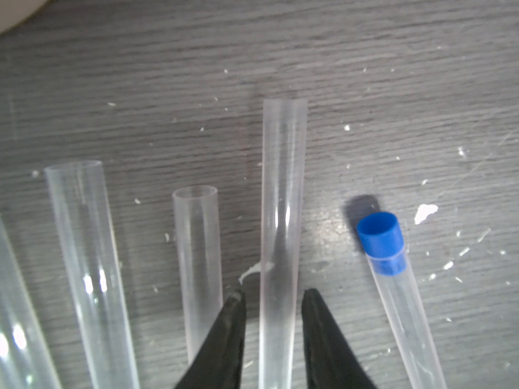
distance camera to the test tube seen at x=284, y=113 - 9.1 cm
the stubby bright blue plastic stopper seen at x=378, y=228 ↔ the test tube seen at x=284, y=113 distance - 5.5 cm
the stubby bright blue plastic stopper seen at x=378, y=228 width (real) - 1.4 cm
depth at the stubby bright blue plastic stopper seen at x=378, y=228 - 9.4 cm
